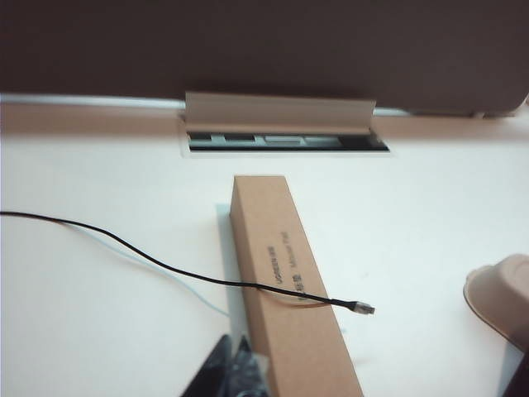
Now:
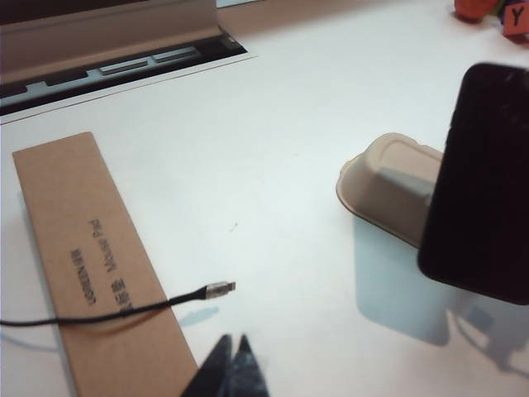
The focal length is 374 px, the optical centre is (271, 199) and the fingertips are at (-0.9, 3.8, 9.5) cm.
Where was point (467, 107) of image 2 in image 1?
out of view
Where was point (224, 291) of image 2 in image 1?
[366, 311]
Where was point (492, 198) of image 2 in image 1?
out of view
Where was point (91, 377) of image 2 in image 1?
[276, 328]
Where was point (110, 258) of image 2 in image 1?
[293, 259]
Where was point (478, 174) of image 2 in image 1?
out of view
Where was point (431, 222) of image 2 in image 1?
out of view
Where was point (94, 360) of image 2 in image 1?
[279, 318]
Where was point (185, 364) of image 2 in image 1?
[339, 344]
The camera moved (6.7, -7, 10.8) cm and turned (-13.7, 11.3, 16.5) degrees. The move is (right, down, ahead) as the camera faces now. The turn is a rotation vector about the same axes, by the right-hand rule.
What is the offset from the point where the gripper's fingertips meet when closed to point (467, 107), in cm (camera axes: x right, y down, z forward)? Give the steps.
In image 1: out of view, so can't triangulate
Depth ≈ 26.8 cm
Right of the camera ≈ 13.9 cm
Down from the camera ≈ -6.5 cm
Offset = (right, down, depth) - fingertips = (13.9, -6.5, 26.8) - (-0.9, 3.8, 9.5) = (14.8, -10.3, 17.3) cm
Between the fingers? no
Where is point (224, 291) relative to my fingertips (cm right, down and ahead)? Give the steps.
In image 1: (366, 311)
Lens distortion: small
Corrected for the turn = (366, 311) rotated by (13.7, -11.3, -16.5) degrees = (303, 198)
Shift in y = 198 - 291 = -93 px
Pixels from centre = 198 - 199 = -1 px
Depth = (focal length · move down - pixels from centre · move ahead) / shift = (374 · (-7) - (-1) · 10.8) / (-93) = (-2618 - (-10.8)) / (-93) = -2607.2 / (-93) = 28.0 cm
Right of the camera = (x - centre x) · depth / focal length = (224 - 271) · 28.0 / 374 = -3.5 cm
Down from the camera = (y - centre y) · depth / focal length = (291 - 199) · 28.0 / 374 = 6.9 cm
Offset = (right, down, depth) - fingertips = (-3.5, 6.9, 28.0) - (-0.9, 3.8, 9.5) = (-2.6, 3.1, 18.5) cm
Between the fingers? no
